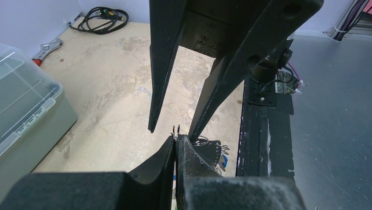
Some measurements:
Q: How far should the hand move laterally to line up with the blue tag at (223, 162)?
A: It's 8.3 cm to the right.
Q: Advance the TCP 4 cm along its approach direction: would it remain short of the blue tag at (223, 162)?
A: yes
